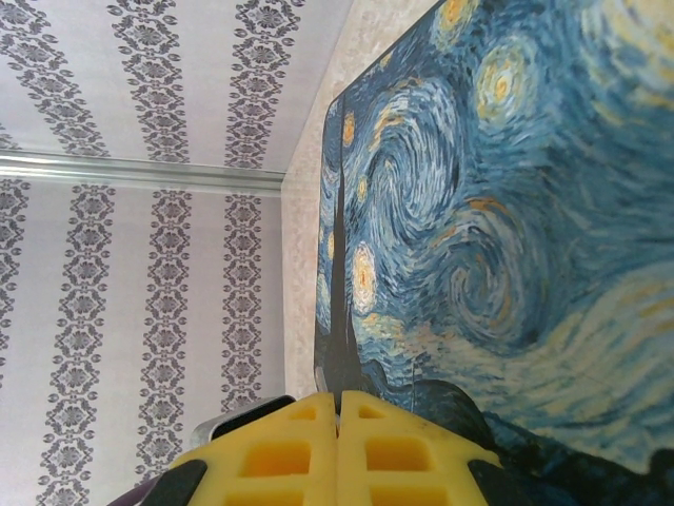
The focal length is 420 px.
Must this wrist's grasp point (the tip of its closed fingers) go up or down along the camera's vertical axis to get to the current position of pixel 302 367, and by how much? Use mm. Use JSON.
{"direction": "down", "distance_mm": 116}

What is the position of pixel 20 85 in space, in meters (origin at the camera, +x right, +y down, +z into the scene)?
(-0.426, -0.231, 0.552)

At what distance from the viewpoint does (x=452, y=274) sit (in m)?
0.099

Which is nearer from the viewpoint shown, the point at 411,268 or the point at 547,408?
the point at 547,408

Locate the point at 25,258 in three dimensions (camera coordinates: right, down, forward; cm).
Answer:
(-52.8, 0.2, 69.5)

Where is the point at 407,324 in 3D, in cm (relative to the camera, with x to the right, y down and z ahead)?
(1.9, 1.8, 11.5)

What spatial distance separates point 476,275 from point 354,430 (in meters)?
0.042

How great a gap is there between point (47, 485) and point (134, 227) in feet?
1.415

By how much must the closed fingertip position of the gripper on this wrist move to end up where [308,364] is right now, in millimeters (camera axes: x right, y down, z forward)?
(-38, 102, 442)

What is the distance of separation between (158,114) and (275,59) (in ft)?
0.728

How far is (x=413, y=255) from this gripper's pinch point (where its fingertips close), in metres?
0.047

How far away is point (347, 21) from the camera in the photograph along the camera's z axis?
1.346 feet

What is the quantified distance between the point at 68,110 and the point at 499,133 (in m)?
0.702

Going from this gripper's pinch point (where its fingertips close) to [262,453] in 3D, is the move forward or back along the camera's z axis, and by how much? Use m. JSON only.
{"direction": "back", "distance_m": 0.022}

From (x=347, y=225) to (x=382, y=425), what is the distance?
9.4cm

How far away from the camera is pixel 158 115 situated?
63.0cm

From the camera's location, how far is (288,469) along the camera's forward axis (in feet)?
0.240

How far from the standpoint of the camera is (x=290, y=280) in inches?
26.55

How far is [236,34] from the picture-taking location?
483 mm

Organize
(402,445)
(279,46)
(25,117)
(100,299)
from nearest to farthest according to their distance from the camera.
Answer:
(402,445)
(279,46)
(25,117)
(100,299)

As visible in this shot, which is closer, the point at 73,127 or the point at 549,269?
the point at 549,269

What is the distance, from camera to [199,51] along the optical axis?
0.507 m

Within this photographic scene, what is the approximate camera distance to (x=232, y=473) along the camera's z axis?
0.061 m

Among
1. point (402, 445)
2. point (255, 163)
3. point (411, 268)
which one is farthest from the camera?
point (255, 163)

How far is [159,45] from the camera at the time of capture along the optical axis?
495 mm

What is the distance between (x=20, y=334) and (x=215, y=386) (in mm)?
323

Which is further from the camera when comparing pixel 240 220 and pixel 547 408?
pixel 240 220
